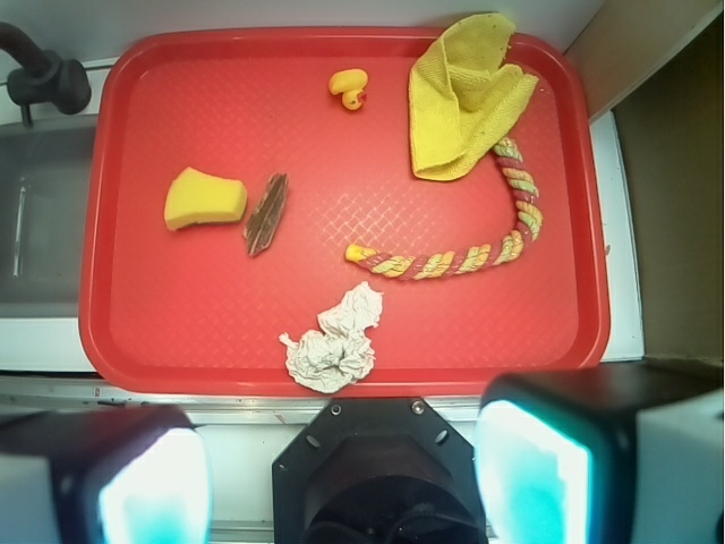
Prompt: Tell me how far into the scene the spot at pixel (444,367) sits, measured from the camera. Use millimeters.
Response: About 290 millimeters

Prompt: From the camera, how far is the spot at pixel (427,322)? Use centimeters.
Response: About 29.3 centimeters

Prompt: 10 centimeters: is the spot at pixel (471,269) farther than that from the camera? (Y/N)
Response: Y

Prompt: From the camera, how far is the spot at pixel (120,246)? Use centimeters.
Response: About 29.3 centimeters

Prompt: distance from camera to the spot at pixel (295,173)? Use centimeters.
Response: About 30.4 centimeters

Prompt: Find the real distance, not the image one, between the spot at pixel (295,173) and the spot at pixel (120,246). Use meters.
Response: About 0.152 meters

